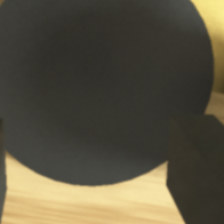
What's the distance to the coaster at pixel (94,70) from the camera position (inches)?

6.8

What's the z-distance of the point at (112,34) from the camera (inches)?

6.6

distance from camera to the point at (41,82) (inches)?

6.8

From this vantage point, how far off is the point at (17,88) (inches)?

6.7

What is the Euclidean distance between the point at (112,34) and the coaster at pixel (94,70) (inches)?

0.7

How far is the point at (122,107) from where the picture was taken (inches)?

7.2

